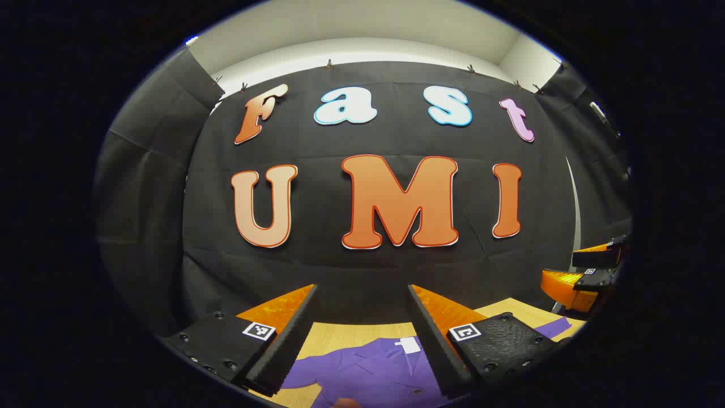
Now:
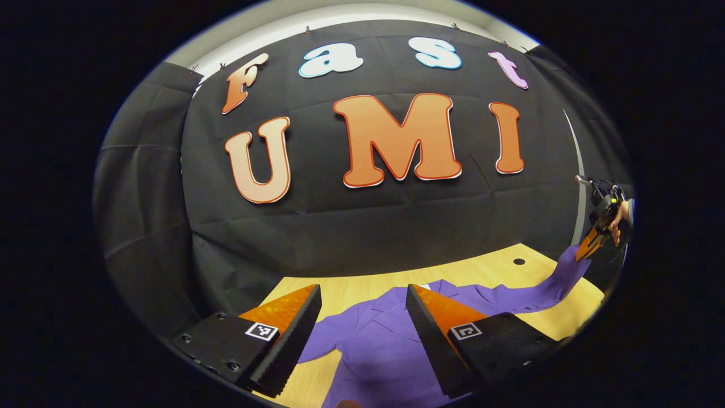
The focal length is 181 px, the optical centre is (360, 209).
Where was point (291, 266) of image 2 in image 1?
hidden
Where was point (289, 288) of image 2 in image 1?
hidden
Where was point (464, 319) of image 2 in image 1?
on the gripper
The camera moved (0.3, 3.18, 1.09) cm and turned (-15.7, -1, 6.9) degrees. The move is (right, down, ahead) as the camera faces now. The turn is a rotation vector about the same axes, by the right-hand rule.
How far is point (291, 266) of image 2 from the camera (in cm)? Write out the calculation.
Match in image 1: hidden, so can't triangulate
Estimated depth ≈ 38.0 cm
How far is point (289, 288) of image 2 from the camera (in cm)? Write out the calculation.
Match in image 1: hidden, so can't triangulate
Estimated depth ≈ 35.6 cm
